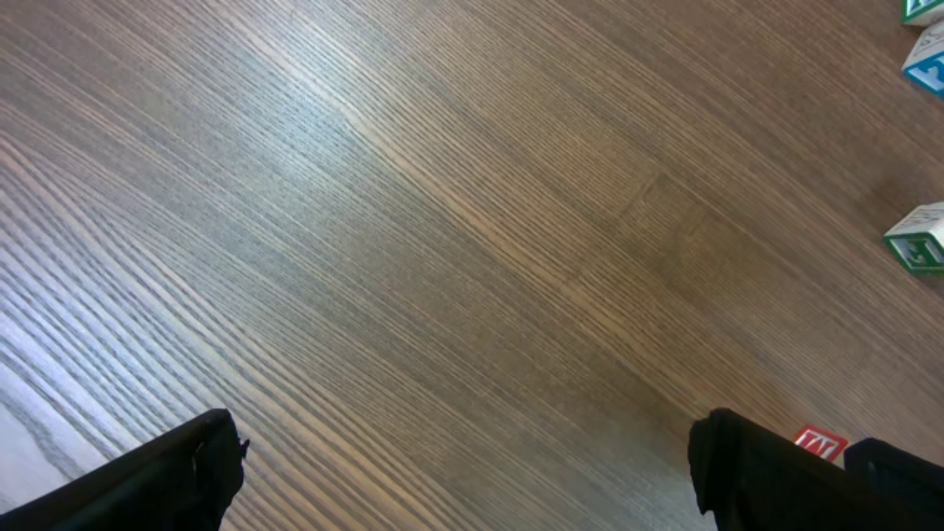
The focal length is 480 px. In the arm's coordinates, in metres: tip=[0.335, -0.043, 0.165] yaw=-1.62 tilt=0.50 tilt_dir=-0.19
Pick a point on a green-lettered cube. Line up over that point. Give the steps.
Green-lettered cube: at (916, 236)
Where the gripper would land: (450, 337)
Error right in the picture ≈ 0.265 m
Error up in the picture ≈ 0.059 m
Picture right, in the arm's axes = (cos(yaw), sin(yaw)) = (cos(-1.62), sin(-1.62)) = (-0.049, -0.999)
Picture up, in the arm's axes = (-sin(yaw), cos(yaw)) = (0.999, -0.049)
Move = error right * picture right + error up * picture up = 0.265 * (-0.049, -0.999) + 0.059 * (0.999, -0.049) = (0.046, -0.268) m
Goal = tip + move = (0.335, -0.043) + (0.046, -0.268) = (0.381, -0.311) m
Length of the move = sqrt(0.046^2 + (-0.268)^2) = 0.272 m
Lined up to begin with (within 0.02 m)? 0.272 >= 0.02, so no
